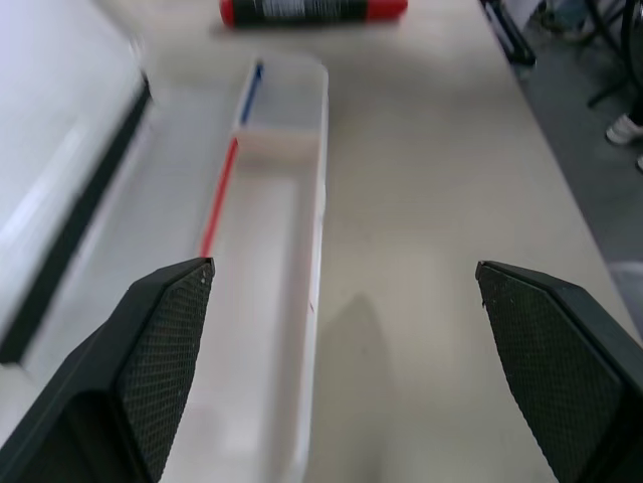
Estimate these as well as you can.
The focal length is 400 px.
### What's farther from the viewpoint: the point at <311, 328> or the tray at <272, 253>?
the tray at <272, 253>

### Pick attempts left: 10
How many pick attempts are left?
There are 10 pick attempts left.

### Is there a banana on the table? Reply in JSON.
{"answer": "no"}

### what is distance of the point at <266, 206> to the camera
approx. 16.7cm

### Checking: how far is the point at <403, 383> from my camera right now?
approx. 12.8cm

### Please tell me the depth of the point at <453, 16> as seen from the camera.
approx. 28.8cm

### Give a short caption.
Gripper above a pale tabletop

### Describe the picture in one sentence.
A blurry view between two dark gripper fingers shows a pale tabletop with a white tray holding thin red and blue items, and a red and black cylindrical object beyond it.

